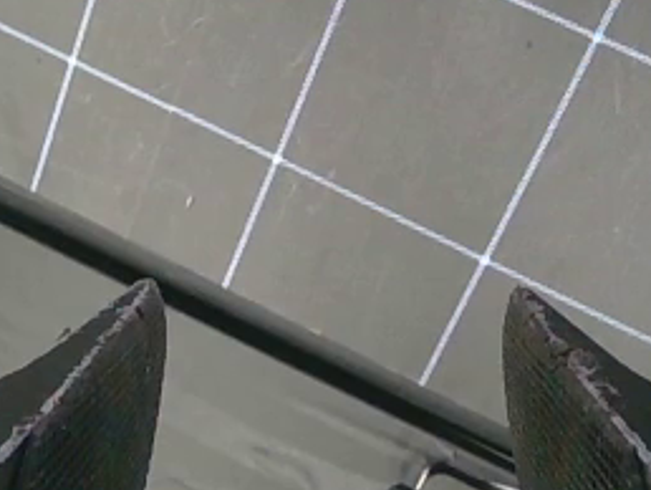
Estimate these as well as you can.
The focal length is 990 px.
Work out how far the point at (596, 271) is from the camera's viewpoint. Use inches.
16.8
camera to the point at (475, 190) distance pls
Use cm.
43.1
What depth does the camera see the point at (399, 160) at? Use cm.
43.6
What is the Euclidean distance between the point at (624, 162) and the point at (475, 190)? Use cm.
6.4
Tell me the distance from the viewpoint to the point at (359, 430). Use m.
0.480
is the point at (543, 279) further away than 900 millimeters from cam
no
